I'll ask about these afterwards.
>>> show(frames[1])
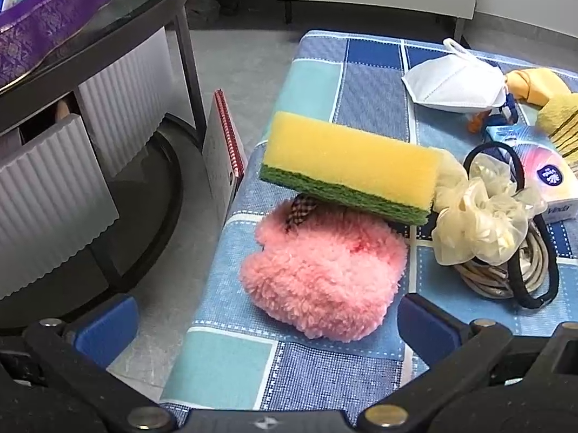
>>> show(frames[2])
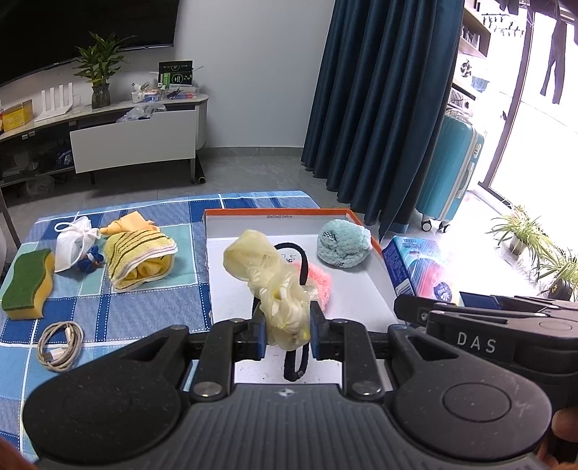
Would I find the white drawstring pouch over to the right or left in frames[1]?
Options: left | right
right
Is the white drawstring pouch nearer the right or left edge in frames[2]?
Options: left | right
left
